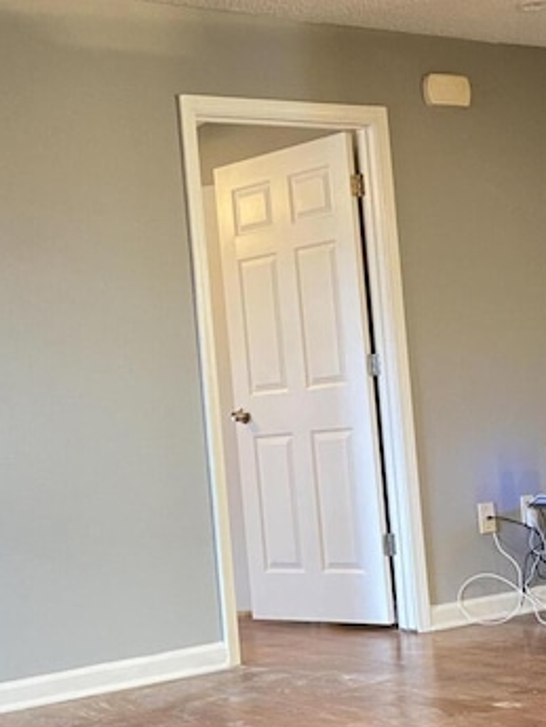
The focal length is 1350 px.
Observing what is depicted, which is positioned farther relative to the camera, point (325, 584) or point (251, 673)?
point (325, 584)

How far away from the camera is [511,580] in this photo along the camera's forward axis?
5.41 metres

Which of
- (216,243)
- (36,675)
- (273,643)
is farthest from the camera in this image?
(216,243)

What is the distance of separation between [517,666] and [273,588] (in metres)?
1.71

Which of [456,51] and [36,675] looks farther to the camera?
[456,51]

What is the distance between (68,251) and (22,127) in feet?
1.41

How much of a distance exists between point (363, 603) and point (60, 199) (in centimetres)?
201

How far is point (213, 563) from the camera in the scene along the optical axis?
4.76m

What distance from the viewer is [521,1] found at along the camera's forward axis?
16.6ft

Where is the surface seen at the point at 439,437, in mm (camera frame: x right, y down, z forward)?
(663, 294, 5326)

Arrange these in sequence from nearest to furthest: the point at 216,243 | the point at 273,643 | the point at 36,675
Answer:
1. the point at 36,675
2. the point at 273,643
3. the point at 216,243

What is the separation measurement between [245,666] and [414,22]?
252 cm

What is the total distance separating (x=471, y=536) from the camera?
17.6ft

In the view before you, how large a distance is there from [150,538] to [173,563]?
0.42 feet

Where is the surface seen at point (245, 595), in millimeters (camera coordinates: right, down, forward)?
(-128, 1092, 6313)

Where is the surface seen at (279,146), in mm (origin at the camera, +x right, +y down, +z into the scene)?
(31, -955, 6010)

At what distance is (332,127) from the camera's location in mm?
5239

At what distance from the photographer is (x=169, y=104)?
15.9ft

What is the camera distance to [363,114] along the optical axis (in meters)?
5.25

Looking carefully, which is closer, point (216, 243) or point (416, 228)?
point (416, 228)

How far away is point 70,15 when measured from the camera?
466cm

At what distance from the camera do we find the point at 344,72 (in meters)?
5.23

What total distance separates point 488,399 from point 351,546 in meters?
0.82
